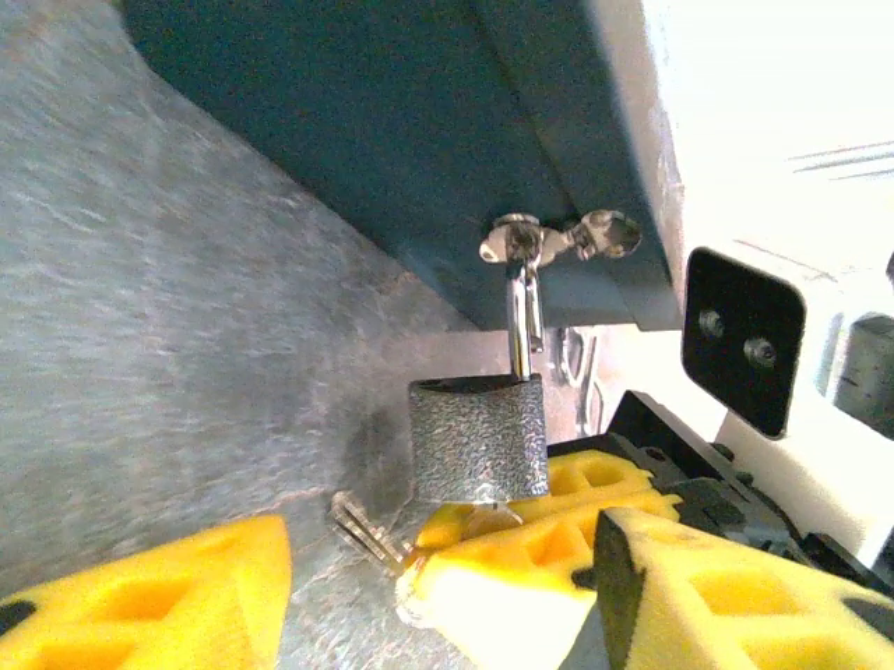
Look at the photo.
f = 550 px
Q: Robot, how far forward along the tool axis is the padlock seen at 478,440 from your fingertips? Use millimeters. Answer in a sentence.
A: Counting only the direction the gripper points, the padlock seen at 478,440 is ahead of the jaw tips by 31 millimetres.
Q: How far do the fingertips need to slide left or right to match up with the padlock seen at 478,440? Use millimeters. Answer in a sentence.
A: Measured sideways from the fingers, the position of the padlock seen at 478,440 is 7 millimetres to the right.
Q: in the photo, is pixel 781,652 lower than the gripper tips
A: Yes.
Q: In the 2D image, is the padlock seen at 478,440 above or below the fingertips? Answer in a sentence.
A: The padlock seen at 478,440 appears above the fingertips in the 2D image.
